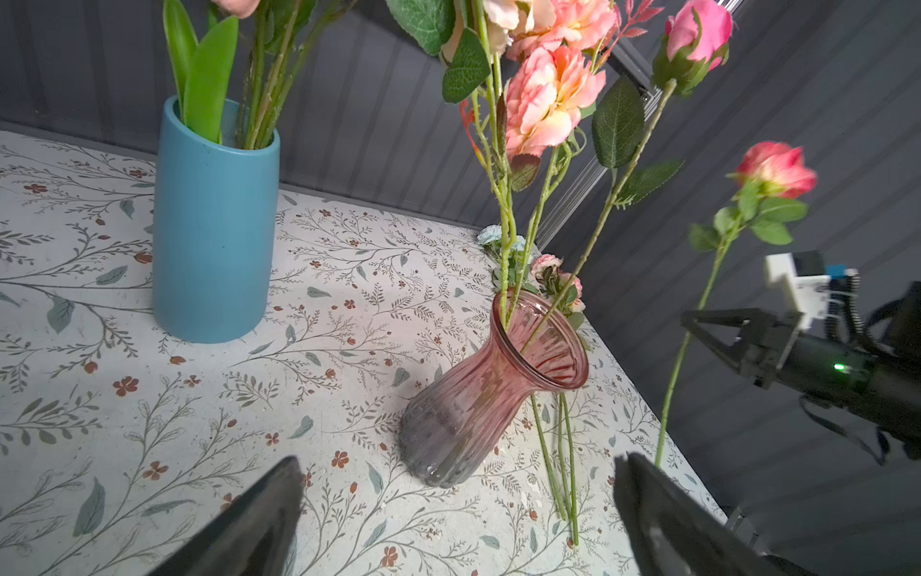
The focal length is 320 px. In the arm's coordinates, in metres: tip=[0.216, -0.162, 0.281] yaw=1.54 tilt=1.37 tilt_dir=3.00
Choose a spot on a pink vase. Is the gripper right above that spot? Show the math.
Pink vase: pixel (458, 416)
Where the gripper would land: below the image
Error right in the image ≈ 0.088 m
Error up in the image ≈ 0.124 m
Image right, in the arm's axes = (cos(yaw), sin(yaw)) = (cos(1.54), sin(1.54)) = (0.031, 1.000)
Image up, in the arm's axes = (-sin(yaw), cos(yaw)) = (-1.000, 0.031)
Move = error right × image right + error up × image up = 0.088 × (0.031, 1.000) + 0.124 × (-1.000, 0.031) = (-0.121, 0.092) m
New position = tip + move = (0.216, -0.162) + (-0.121, 0.092) = (0.095, -0.070) m
Length of the move = √((-0.121)² + 0.092²) = 0.152 m
Lined up (within 0.02 m)? 0.152 ≥ 0.02, so no
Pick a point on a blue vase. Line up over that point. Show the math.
Blue vase: pixel (216, 195)
Where the gripper would land: below the image
Error right in the image ≈ -0.155 m
Error up in the image ≈ 0.188 m
Image right, in the arm's axes = (cos(yaw), sin(yaw)) = (cos(1.54), sin(1.54)) = (0.031, 1.000)
Image up, in the arm's axes = (-sin(yaw), cos(yaw)) = (-1.000, 0.031)
Move = error right × image right + error up × image up = -0.155 × (0.031, 1.000) + 0.188 × (-1.000, 0.031) = (-0.193, -0.149) m
New position = tip + move = (0.216, -0.162) + (-0.193, -0.149) = (0.023, -0.311) m
Length of the move = √((-0.193)² + (-0.149)²) = 0.244 m
Lined up before moving (within 0.02 m)? 0.244 ≥ 0.02, so no
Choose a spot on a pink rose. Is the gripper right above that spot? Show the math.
Pink rose: pixel (554, 85)
Where the gripper would land: below the image
Error right in the image ≈ 0.027 m
Error up in the image ≈ 0.197 m
Image right, in the arm's axes = (cos(yaw), sin(yaw)) = (cos(1.54), sin(1.54)) = (0.031, 1.000)
Image up, in the arm's axes = (-sin(yaw), cos(yaw)) = (-1.000, 0.031)
Move = error right × image right + error up × image up = 0.027 × (0.031, 1.000) + 0.197 × (-1.000, 0.031) = (-0.196, 0.033) m
New position = tip + move = (0.216, -0.162) + (-0.196, 0.033) = (0.020, -0.129) m
Length of the move = √((-0.196)² + 0.033²) = 0.199 m
Lined up (within 0.02 m)? 0.199 ≥ 0.02, so no
